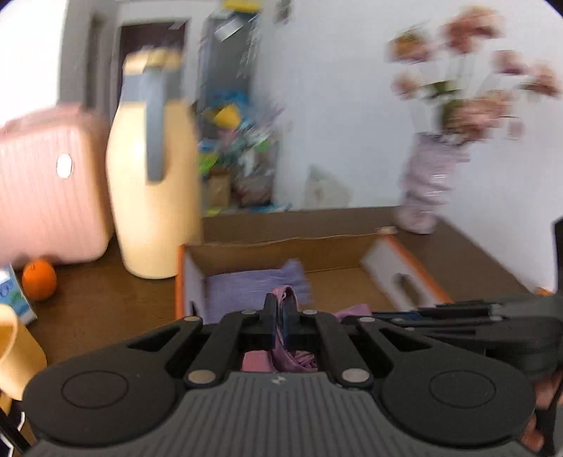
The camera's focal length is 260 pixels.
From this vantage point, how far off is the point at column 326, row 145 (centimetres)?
approx. 136 cm
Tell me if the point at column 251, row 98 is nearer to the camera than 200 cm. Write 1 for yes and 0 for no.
0
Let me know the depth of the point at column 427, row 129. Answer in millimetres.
approx. 743 mm
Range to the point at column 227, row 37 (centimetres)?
approx. 213 cm
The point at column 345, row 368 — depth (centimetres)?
approx. 6 cm
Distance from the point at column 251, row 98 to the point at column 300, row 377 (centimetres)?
approx. 291 cm
